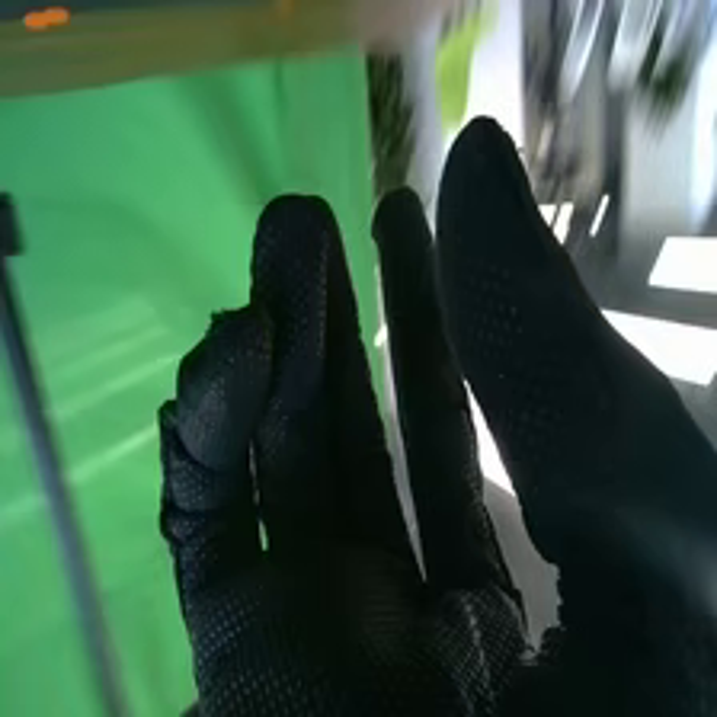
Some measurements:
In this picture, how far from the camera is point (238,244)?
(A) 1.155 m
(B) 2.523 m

A

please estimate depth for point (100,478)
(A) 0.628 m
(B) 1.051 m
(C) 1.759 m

B

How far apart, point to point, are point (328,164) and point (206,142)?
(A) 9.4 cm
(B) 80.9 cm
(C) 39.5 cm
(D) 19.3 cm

C

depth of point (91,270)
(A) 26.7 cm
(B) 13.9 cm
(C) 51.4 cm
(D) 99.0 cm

D

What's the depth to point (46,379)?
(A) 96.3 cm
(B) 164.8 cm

A

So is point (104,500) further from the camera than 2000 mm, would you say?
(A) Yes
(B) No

B

